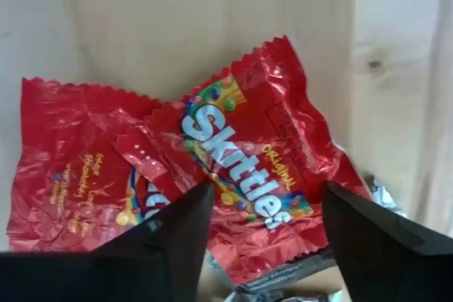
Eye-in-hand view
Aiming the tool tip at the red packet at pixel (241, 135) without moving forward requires one centimetre to the left and three centimetres up.
